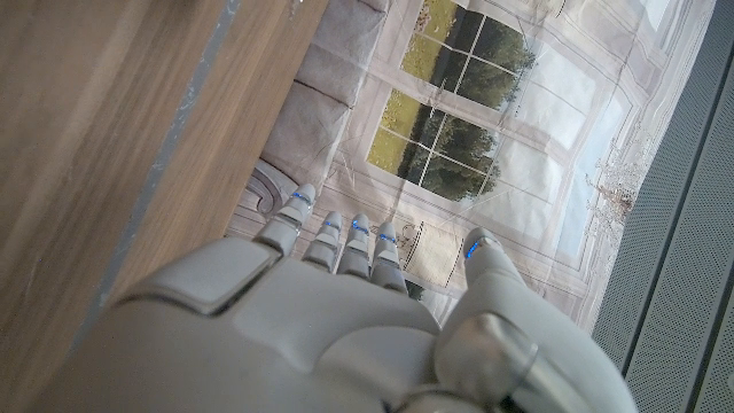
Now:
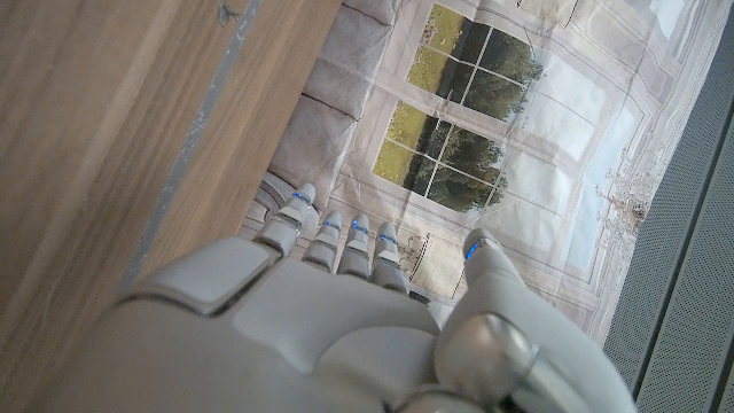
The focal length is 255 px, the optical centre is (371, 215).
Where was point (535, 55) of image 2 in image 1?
[527, 44]
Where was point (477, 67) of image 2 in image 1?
[471, 55]
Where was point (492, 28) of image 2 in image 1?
[485, 16]
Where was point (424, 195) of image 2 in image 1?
[418, 184]
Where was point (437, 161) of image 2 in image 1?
[431, 149]
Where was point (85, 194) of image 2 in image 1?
[69, 162]
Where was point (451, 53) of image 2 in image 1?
[445, 41]
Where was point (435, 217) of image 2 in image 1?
[428, 205]
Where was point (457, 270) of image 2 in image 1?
[450, 258]
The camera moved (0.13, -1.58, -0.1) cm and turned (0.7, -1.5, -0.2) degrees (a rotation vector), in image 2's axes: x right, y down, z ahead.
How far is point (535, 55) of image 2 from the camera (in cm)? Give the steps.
In image 1: (527, 44)
Lens distortion: small, but non-square pixels can throw off triangulation
Depth by eye ≈ 51.7 cm
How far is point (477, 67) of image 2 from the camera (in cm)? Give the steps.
In image 1: (471, 55)
Lens distortion: small, but non-square pixels can throw off triangulation
Depth by eye ≈ 52.3 cm
